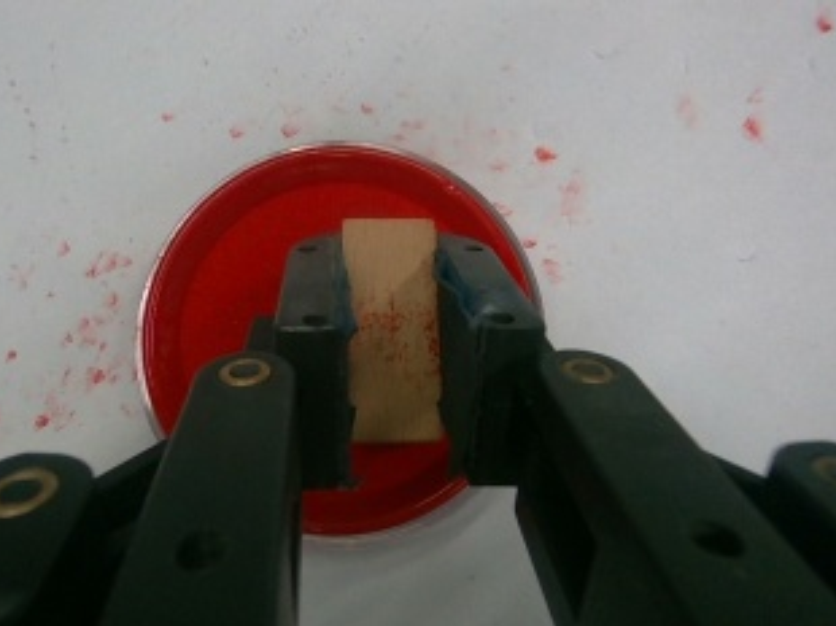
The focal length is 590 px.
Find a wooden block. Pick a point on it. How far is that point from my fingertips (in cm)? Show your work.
Where the fingertips would meet: pixel (382, 298), depth: about 10.8 cm
Wooden block: pixel (389, 246), depth: about 10.1 cm
Forward = object depth - fingertip depth = 10.1 - 10.8 = -0.7 cm
Right of the fingertips: about 0.1 cm
Down from the fingertips: about -0.9 cm
Distance = sqrt(forward^2 + right^2 + down^2) = sqrt((-0.7)^2 + 0.1^2 + (-0.9)^2) = 1.1 cm
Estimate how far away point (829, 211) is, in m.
0.12
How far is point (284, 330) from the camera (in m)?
0.08
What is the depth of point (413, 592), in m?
0.12
